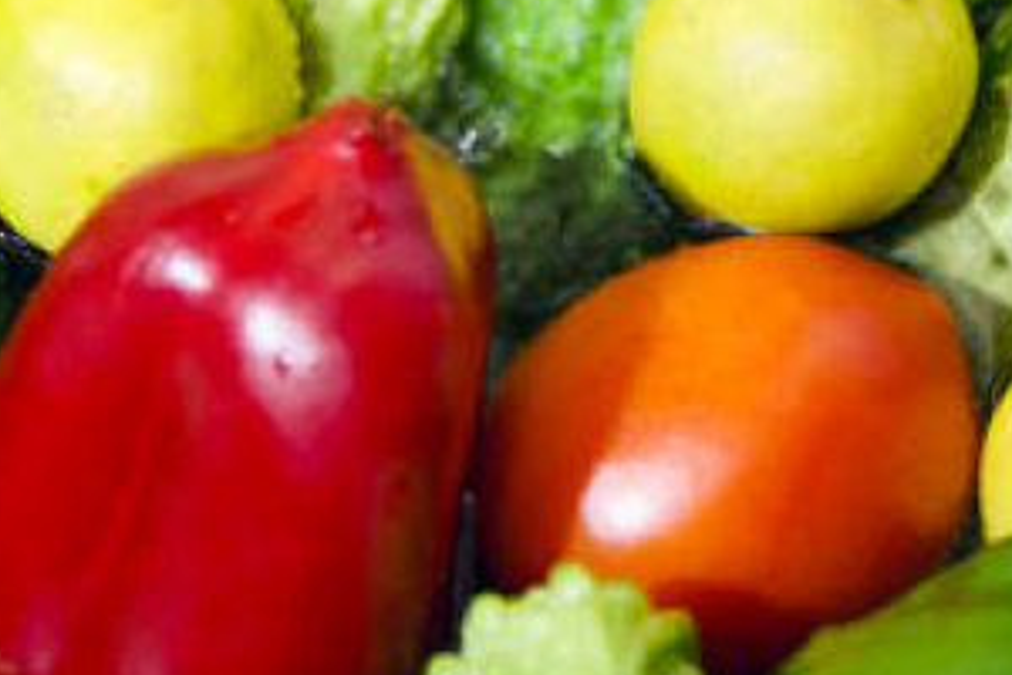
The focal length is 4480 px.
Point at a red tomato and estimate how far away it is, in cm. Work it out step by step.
Location: (737, 440)
Endpoints: (480, 477), (973, 410)
Size in pixels = sqrt((973 - 480)**2 + (477 - 410)**2) = 498 px
True size ~ 6.2 cm
Depth = focal length * true size / size in pixels = 4480 * 6.2 / 498 = 55.8 cm
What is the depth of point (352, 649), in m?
0.538
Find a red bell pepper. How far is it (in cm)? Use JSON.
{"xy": [207, 528], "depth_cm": 53.1}
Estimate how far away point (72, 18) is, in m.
0.566
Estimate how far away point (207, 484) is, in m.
0.530
